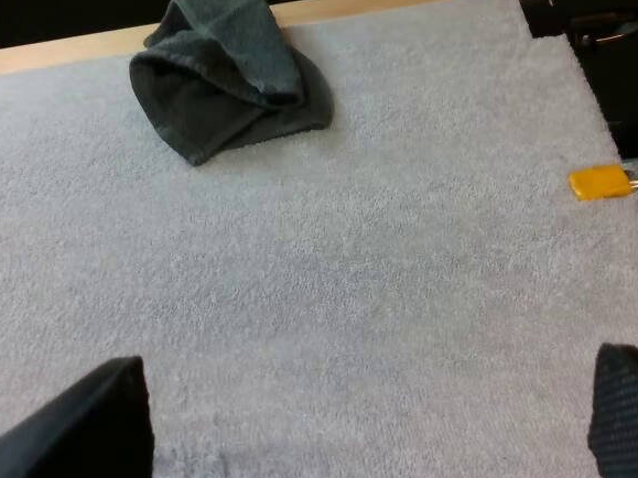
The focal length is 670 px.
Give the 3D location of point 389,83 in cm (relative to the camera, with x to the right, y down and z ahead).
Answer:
(5.9, -13.1, 56.3)

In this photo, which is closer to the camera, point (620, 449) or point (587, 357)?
point (620, 449)

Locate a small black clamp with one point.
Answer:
[572, 20]

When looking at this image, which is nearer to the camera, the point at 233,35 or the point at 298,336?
the point at 298,336

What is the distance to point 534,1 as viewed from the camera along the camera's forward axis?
610 mm

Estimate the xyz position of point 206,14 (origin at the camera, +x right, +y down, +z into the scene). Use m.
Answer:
(-0.096, -0.193, 0.586)

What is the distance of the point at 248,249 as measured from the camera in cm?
46.1

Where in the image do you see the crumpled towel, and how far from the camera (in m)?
[228,71], 0.539 m

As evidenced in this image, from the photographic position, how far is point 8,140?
23.71 inches

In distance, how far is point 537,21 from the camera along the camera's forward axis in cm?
58.8

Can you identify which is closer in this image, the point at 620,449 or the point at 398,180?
the point at 620,449

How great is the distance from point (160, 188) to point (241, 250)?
0.101 meters

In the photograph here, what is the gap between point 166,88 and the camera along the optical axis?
0.525 metres

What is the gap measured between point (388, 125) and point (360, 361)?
216 millimetres

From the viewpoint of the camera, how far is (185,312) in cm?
43.4

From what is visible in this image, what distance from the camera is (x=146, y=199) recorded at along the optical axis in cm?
51.4

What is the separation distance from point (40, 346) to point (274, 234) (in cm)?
16.7

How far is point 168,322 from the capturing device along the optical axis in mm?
431

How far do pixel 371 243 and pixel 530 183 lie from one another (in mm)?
117
